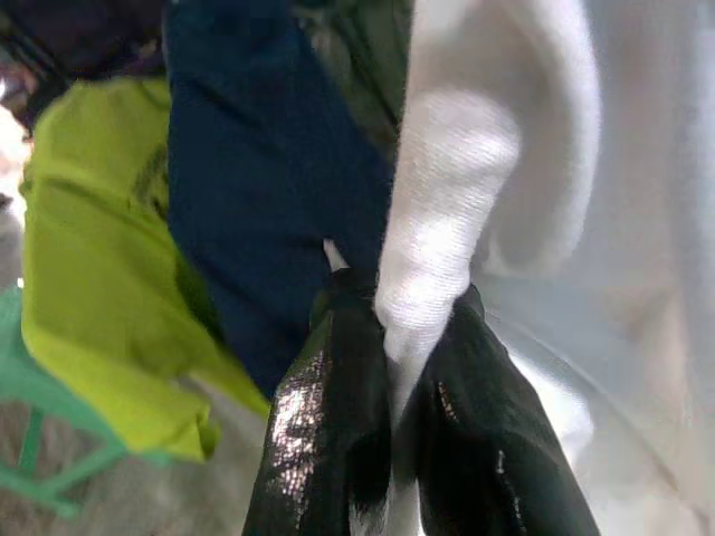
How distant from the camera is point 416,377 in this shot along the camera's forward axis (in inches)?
2.55

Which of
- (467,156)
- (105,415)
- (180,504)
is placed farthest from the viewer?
(180,504)

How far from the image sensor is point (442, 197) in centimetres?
5.8

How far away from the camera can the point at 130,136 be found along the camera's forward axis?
16.16 inches

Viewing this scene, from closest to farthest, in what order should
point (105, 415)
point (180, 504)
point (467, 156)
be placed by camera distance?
point (467, 156) → point (105, 415) → point (180, 504)

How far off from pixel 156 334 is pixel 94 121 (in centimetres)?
19.3

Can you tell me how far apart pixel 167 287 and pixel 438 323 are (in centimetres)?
37.2

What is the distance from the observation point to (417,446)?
0.068 meters

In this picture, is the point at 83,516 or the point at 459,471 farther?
the point at 83,516

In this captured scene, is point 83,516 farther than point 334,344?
Yes

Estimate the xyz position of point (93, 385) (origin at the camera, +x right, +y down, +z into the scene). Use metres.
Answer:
(-0.173, 0.077, 0.293)

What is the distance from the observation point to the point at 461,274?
0.064 meters

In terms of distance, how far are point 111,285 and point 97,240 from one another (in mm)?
36

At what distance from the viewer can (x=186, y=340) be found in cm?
38.3

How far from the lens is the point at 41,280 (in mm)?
293

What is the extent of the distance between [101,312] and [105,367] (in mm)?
43

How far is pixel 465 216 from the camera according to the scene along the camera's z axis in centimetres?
6.0

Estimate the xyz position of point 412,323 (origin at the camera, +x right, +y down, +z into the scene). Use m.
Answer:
(0.008, 0.008, 0.063)

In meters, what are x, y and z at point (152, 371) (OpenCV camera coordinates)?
(-0.153, 0.077, 0.334)

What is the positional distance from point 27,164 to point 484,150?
374mm

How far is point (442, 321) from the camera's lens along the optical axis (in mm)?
64

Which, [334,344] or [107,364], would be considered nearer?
[334,344]
